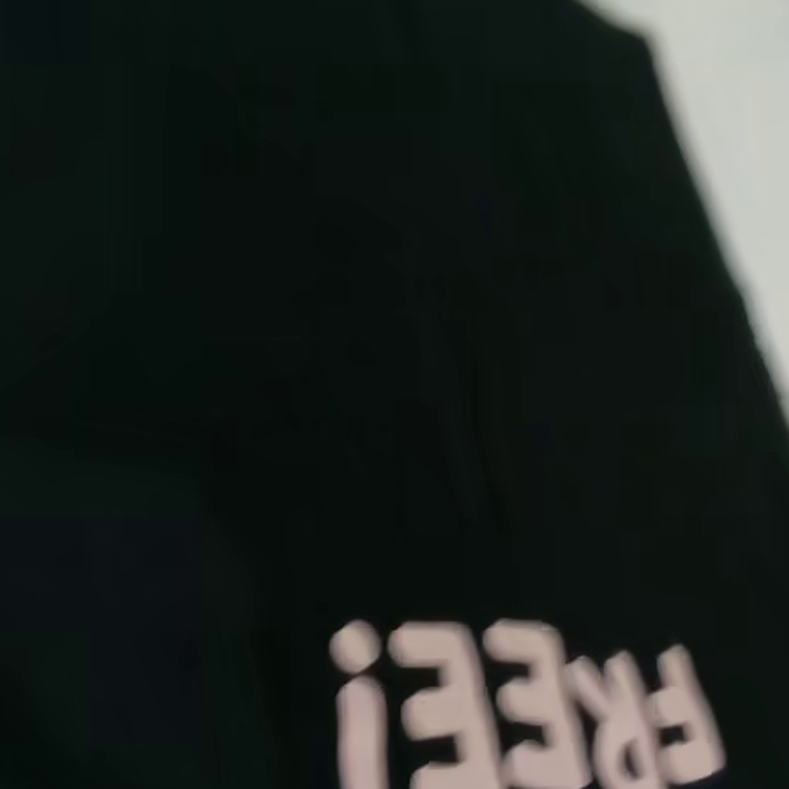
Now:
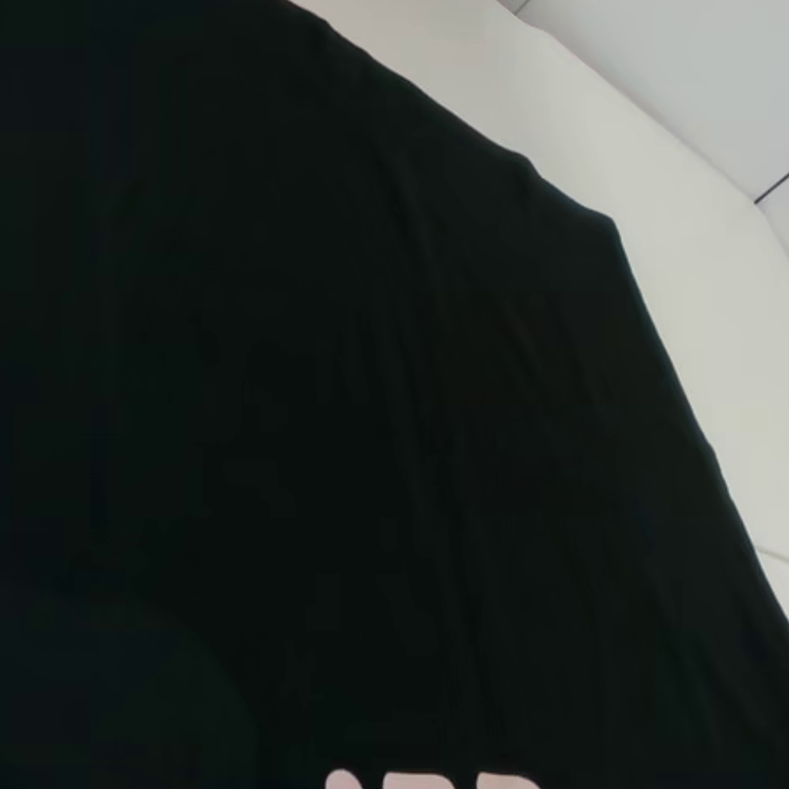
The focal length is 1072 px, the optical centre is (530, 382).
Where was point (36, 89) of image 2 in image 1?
out of view
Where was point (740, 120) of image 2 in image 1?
out of view
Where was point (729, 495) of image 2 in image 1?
[765, 326]
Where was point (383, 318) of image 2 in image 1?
[394, 146]
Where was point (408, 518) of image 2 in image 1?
[419, 357]
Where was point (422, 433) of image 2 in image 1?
[435, 269]
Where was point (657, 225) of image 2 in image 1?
[699, 37]
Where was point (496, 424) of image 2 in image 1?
[515, 258]
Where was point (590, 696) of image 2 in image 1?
[605, 533]
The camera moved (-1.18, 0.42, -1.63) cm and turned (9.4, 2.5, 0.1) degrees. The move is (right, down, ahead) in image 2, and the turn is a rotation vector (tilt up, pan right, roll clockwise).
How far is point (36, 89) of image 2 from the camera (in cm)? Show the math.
Match in image 1: out of view, so can't triangulate
Estimated depth ≈ 39.4 cm
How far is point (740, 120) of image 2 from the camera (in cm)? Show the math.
Match in image 1: out of view, so can't triangulate
Estimated depth ≈ 115.5 cm
